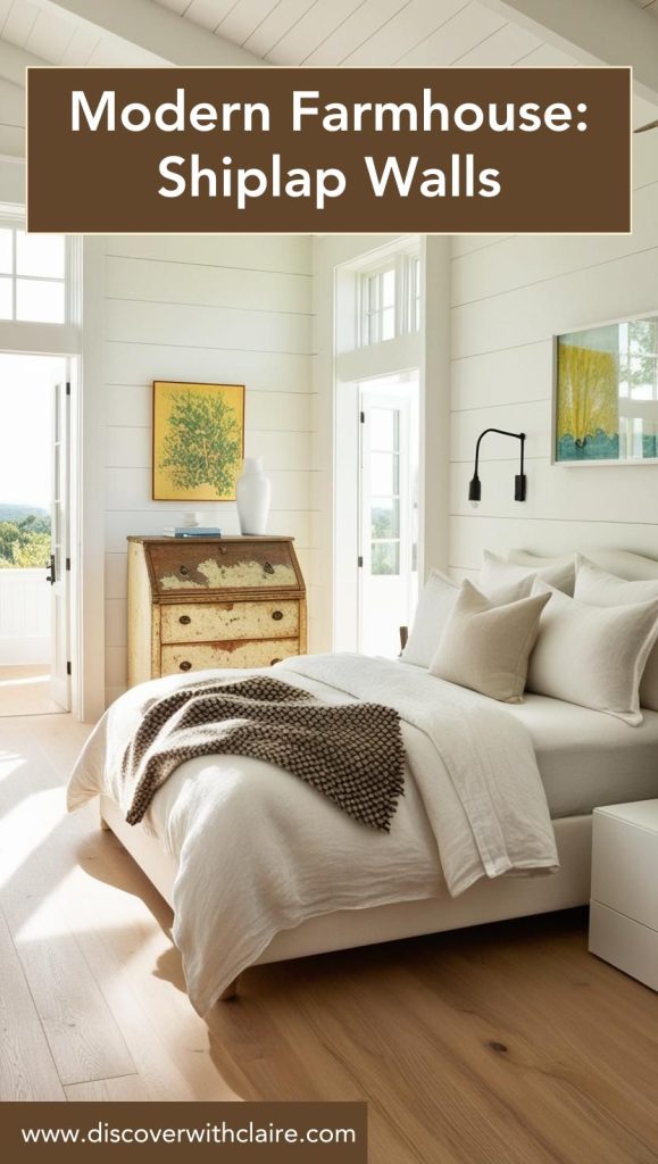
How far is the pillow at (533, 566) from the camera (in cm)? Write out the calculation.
Endpoints: (481, 568), (574, 575)
Actual span ≈ 36.0 cm
Span in the image = sqrt((574 - 481)^2 + (575 - 568)^2) = 93 px
Focal length ≈ 1080 px
Distance = focal length * actual span / span in the image = 1080 * 36.0 / 93 = 418.1 cm
